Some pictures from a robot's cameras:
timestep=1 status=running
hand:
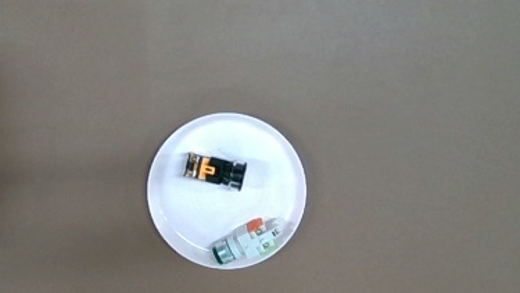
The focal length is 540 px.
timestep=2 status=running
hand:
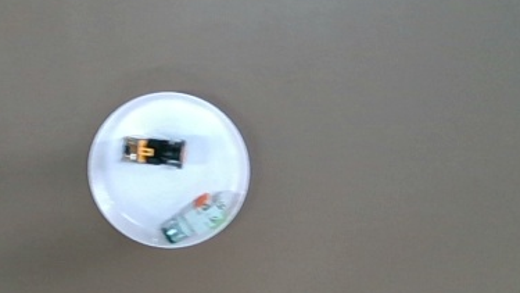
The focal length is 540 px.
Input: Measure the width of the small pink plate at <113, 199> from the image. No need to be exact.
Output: 19cm
